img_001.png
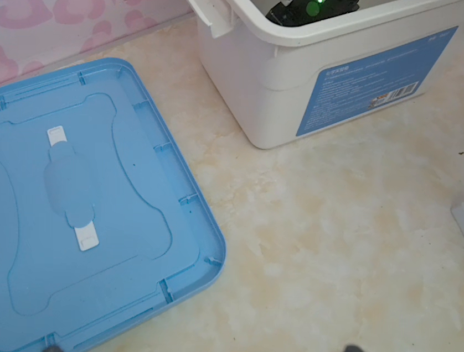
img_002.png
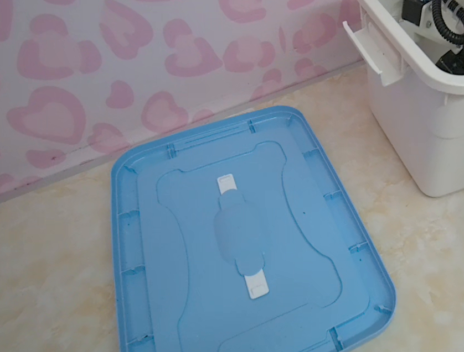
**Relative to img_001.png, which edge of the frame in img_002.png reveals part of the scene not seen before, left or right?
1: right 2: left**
2

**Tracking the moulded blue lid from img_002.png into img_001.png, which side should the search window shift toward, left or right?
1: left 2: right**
1

